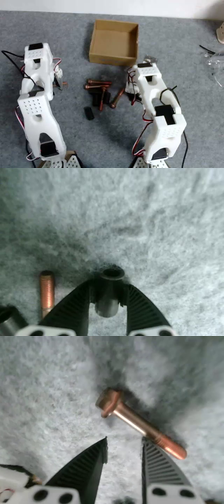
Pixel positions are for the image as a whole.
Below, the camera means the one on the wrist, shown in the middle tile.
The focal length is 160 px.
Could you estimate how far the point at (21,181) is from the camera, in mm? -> Roughly 76 mm.
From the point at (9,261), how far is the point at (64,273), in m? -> I'd say 0.033 m.
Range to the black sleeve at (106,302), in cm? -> Depth: 9.9 cm.
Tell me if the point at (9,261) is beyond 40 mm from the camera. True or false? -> True.
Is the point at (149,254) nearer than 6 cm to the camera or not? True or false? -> False.
